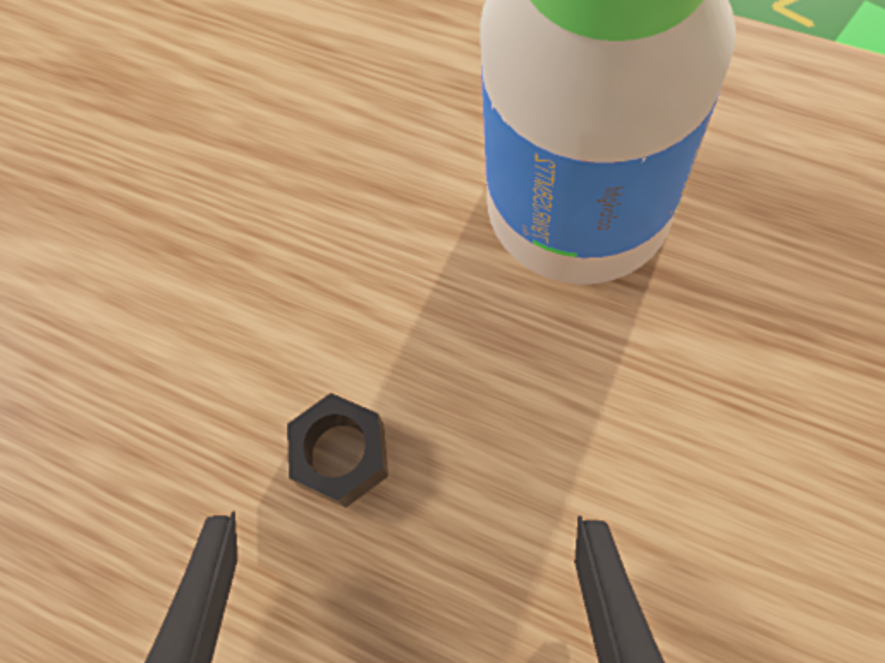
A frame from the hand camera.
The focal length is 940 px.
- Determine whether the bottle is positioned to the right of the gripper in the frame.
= yes
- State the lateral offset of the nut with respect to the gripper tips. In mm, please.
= 17 left
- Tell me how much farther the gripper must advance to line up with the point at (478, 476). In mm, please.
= 20
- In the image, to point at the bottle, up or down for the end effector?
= up
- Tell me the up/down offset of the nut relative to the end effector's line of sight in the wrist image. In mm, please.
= 9 up
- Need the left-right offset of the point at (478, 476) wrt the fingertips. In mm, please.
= 15 right
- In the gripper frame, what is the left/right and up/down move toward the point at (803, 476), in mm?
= 80 right, then 4 up
